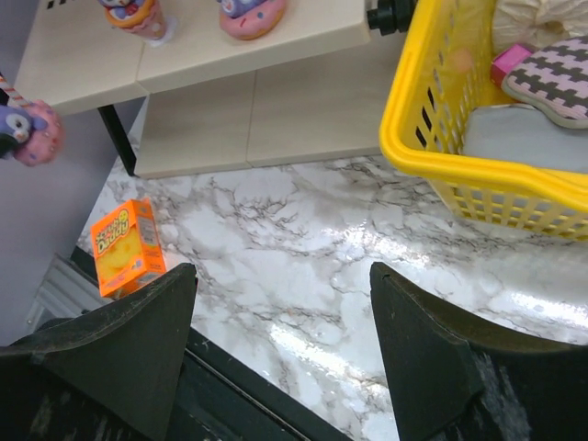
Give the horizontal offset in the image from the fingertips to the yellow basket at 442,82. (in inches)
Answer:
4.7 right
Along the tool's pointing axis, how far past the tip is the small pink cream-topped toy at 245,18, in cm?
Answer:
22.5
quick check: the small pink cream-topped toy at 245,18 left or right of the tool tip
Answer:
left
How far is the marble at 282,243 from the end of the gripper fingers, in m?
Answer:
0.360
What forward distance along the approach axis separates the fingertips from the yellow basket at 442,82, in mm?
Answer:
177
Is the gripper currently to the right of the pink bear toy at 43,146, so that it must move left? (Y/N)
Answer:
Y
